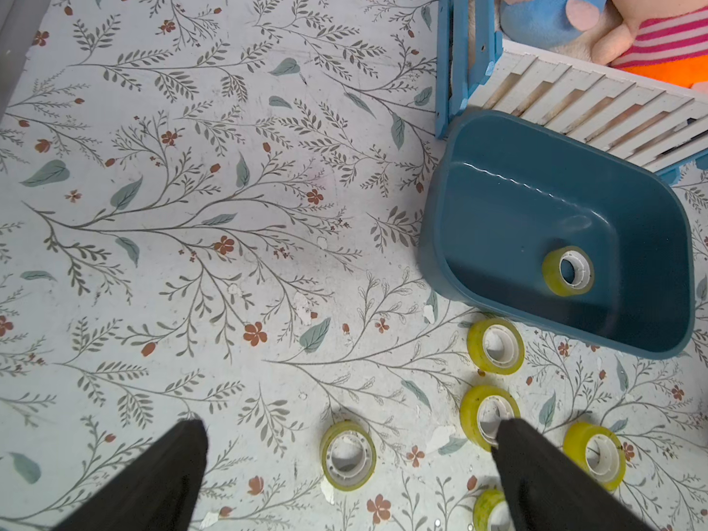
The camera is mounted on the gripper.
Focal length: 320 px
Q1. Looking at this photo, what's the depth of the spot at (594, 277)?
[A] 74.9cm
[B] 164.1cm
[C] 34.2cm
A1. C

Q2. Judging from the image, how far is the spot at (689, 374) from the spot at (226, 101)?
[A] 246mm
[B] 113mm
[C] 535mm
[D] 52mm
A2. C

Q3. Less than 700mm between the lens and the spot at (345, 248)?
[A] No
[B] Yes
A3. B

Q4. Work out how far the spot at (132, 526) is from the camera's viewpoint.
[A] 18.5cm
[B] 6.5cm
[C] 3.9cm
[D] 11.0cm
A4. B

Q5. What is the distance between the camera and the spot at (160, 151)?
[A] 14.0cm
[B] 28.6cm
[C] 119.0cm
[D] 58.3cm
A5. B

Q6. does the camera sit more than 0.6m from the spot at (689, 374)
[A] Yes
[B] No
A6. B

